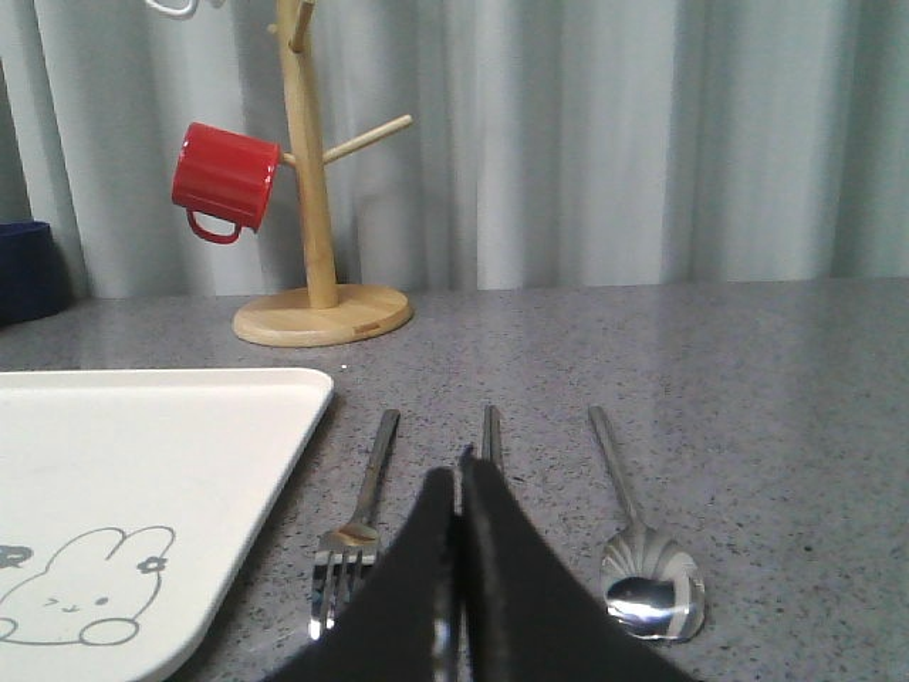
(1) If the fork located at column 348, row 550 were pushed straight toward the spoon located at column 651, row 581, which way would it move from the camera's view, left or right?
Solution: right
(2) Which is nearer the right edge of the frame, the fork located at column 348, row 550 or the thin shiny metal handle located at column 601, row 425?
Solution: the thin shiny metal handle
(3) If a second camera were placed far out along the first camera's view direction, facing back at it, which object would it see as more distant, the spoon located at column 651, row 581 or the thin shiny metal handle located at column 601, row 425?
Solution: the spoon
